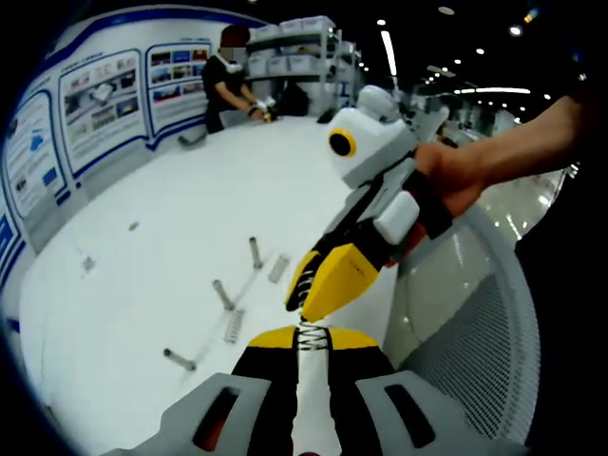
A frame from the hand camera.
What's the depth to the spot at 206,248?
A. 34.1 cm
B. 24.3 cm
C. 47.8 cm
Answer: A
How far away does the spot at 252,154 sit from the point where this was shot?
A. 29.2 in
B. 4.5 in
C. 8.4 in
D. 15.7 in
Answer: A
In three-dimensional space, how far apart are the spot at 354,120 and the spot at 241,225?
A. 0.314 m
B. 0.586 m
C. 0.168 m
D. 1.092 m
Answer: A
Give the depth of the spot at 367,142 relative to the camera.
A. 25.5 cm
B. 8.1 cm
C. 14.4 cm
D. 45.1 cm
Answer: C
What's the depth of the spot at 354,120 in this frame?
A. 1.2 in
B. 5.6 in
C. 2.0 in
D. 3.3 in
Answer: B
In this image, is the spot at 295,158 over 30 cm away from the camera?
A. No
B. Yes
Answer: B
